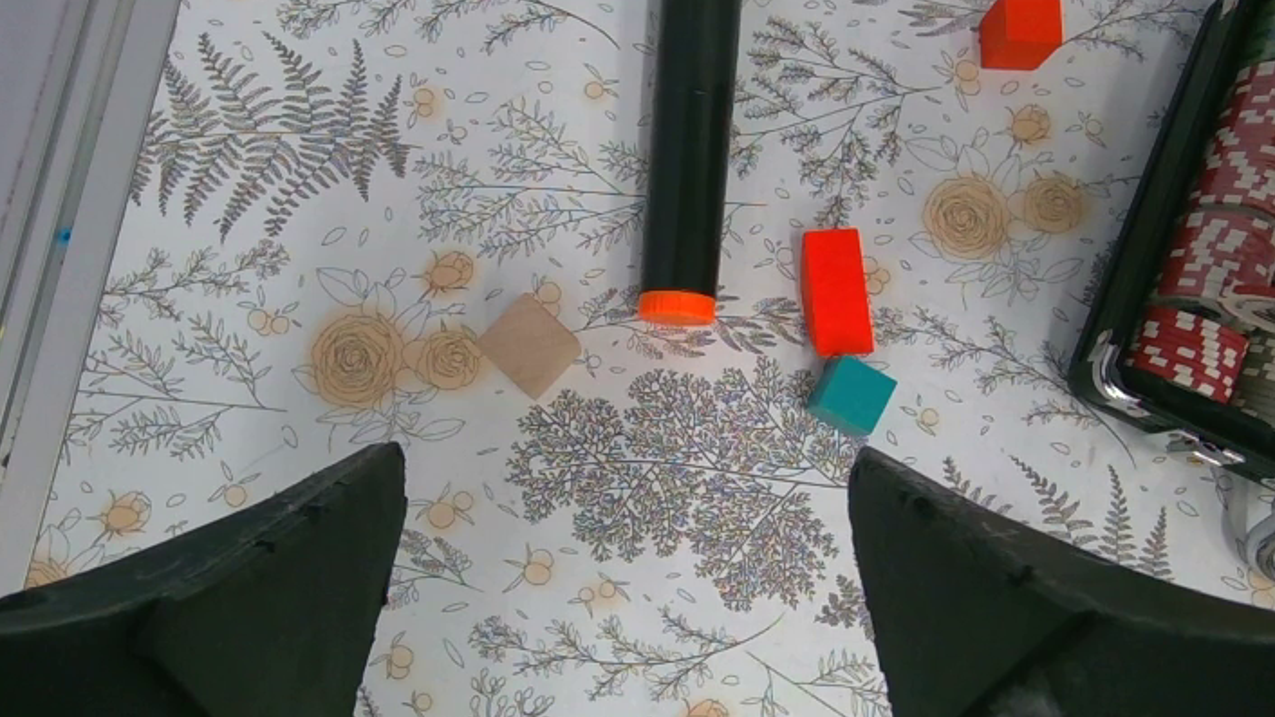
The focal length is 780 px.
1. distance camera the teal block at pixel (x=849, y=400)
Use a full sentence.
The depth of the teal block at pixel (x=849, y=400) is 12.4 inches.
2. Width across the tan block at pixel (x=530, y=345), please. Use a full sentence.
The width of the tan block at pixel (x=530, y=345) is 1.4 inches.
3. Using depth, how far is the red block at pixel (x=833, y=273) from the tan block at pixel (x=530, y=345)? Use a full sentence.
From the red block at pixel (x=833, y=273) to the tan block at pixel (x=530, y=345) it is 5.2 inches.
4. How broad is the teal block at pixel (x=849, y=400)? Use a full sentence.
For the teal block at pixel (x=849, y=400), the width is 1.1 inches.
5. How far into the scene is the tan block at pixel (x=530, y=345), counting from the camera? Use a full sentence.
By my estimate, the tan block at pixel (x=530, y=345) is 12.5 inches from the camera.
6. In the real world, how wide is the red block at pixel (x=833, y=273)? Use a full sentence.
The true width of the red block at pixel (x=833, y=273) is 1.0 inches.
